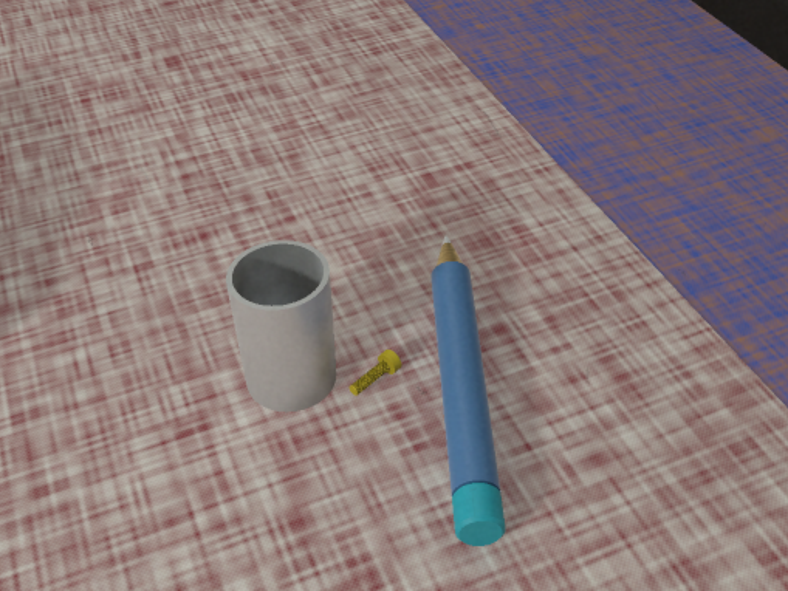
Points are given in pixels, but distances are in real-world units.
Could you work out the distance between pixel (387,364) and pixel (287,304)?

0.038 m

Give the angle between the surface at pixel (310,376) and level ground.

89 degrees

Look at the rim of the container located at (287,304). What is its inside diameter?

0.027 m

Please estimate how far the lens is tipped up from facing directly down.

46 degrees

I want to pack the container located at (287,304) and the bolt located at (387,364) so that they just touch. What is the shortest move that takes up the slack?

0.006 m

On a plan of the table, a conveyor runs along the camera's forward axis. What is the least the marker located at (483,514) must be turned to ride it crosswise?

88 degrees

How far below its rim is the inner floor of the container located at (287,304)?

0.043 m

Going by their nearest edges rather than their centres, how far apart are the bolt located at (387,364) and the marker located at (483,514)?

0.012 m

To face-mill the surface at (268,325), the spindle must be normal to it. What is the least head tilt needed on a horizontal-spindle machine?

1 degree

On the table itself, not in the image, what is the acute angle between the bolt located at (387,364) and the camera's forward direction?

45 degrees

